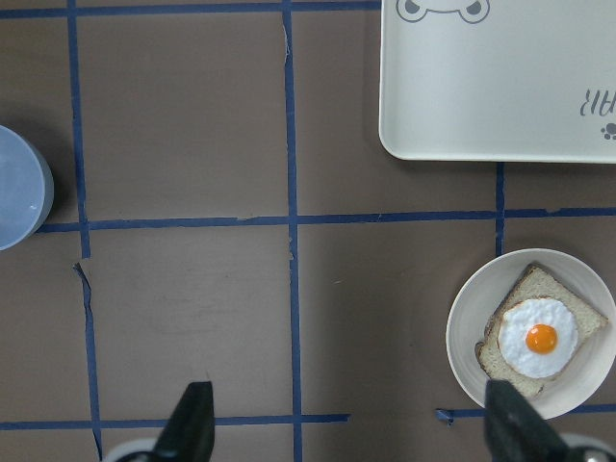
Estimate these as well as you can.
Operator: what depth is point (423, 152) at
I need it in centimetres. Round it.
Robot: Looks like 51 centimetres.
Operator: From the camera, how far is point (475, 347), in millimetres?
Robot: The camera is 521 millimetres from point (475, 347).
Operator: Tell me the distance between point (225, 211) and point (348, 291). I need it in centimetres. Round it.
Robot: Around 17 centimetres, point to point.
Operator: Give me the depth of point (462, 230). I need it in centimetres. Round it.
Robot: 52 centimetres.
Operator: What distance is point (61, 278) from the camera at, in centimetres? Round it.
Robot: The camera is 52 centimetres from point (61, 278).
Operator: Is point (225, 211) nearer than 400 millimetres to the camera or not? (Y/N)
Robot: N.
